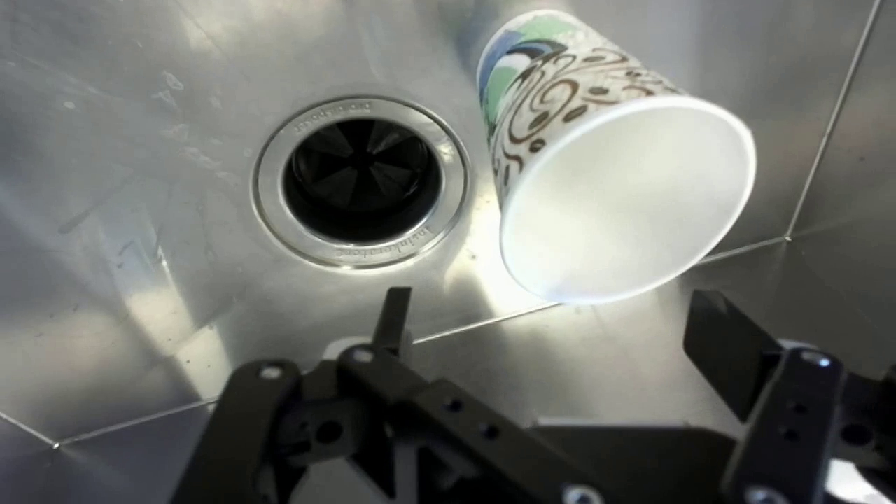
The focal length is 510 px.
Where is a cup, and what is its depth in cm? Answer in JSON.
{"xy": [624, 158], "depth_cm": 16.3}
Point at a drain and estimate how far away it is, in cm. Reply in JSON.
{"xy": [359, 186], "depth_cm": 32.1}
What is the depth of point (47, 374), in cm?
33.7
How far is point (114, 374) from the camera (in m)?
0.351
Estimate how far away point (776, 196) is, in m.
0.353
